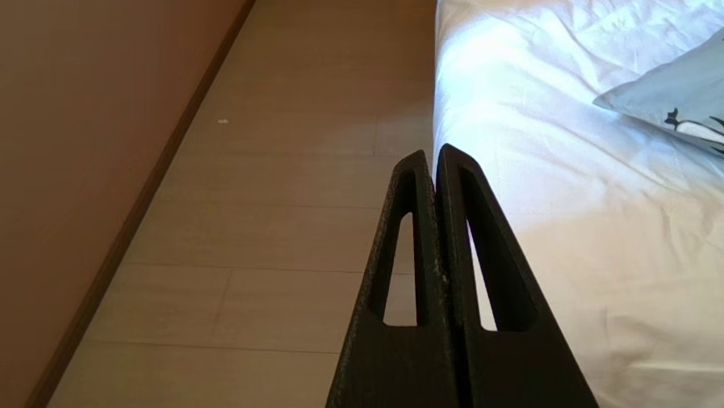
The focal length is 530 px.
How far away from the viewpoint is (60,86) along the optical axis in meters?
1.035

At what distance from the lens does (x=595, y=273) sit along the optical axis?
46.2 cm

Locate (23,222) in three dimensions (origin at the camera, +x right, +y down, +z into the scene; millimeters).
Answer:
(-600, 32, 952)

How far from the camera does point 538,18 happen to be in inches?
30.89

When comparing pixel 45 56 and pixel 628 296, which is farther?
pixel 45 56

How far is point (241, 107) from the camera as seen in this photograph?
168.0 cm

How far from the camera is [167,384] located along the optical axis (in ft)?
3.405

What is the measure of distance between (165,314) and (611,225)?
0.954 metres

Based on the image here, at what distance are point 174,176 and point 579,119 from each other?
114.5 cm

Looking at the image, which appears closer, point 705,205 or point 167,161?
point 705,205

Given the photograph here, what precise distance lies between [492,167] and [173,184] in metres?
1.081

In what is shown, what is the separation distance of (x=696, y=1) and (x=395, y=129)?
35.41 inches

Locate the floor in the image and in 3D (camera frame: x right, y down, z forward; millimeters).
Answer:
(256, 232), at (-259, 68, 1310)

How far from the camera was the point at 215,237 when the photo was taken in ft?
4.258

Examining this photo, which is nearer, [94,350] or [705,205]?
[705,205]

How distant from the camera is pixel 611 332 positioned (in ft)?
1.433

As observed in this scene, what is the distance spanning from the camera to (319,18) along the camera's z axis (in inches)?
82.96

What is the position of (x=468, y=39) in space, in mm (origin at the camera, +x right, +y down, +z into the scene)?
(161, -247, 773)
